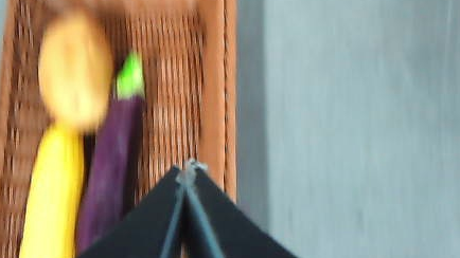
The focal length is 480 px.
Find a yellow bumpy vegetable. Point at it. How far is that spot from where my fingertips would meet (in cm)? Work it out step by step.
Where the fingertips would meet: pixel (190, 176), depth ≈ 13.4 cm
Yellow bumpy vegetable: pixel (56, 186), depth ≈ 36.5 cm
Forward = object depth - fingertip depth = 36.5 - 13.4 = 23.1 cm
Right of the fingertips ≈ -10.2 cm
Down from the fingertips ≈ 5.3 cm
Total distance = sqrt(forward^2 + right^2 + down^2) = sqrt(23.1^2 + (-10.2)^2 + 5.3^2) = 25.8 cm
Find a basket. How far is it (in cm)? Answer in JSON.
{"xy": [162, 0], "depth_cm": 42.8}
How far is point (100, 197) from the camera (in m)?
0.362
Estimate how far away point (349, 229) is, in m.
0.375
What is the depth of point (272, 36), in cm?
42.6
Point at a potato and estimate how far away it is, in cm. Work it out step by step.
Pixel: (74, 58)
Edge pixels: (75, 12), (75, 129)
Size in pixels = 129 - 12 = 117 px
Real size ≈ 9.7 cm
Depth = focal length * real size / size in pixels = 480 * 9.7 / 117 = 39.8 cm
